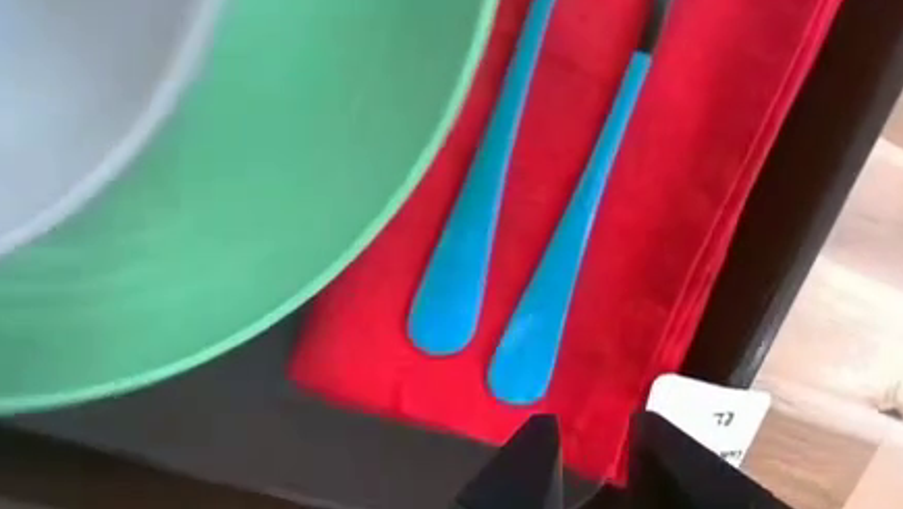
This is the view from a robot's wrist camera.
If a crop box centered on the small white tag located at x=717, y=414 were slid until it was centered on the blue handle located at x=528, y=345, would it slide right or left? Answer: left
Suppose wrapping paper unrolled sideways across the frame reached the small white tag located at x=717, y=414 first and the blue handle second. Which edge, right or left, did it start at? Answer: right
